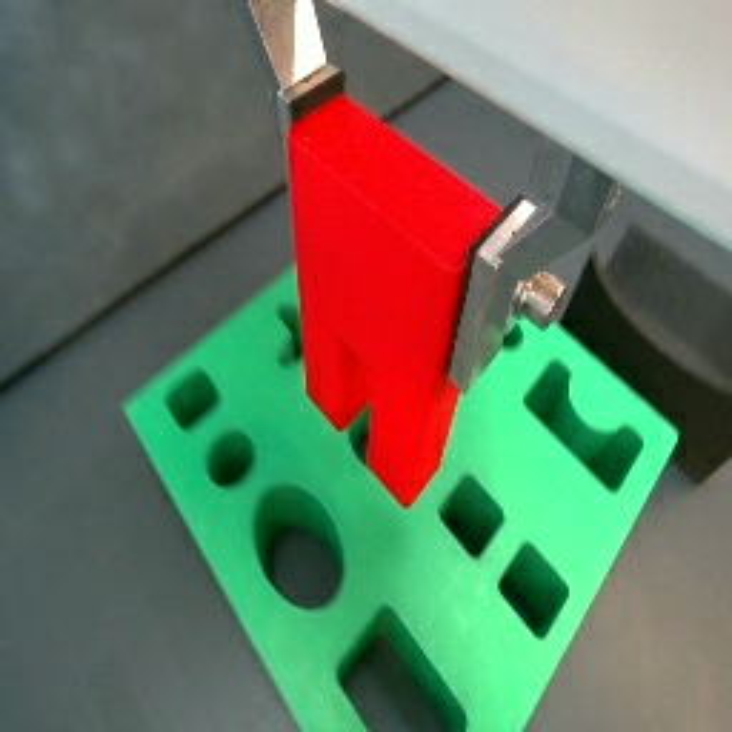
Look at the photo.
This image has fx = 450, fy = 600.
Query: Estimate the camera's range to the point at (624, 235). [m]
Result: 0.363
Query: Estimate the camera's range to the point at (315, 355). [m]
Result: 0.179
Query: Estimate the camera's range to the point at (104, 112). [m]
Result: 0.337
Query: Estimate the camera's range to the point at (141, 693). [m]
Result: 0.241
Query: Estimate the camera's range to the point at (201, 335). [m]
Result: 0.345
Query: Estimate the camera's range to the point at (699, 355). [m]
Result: 0.336
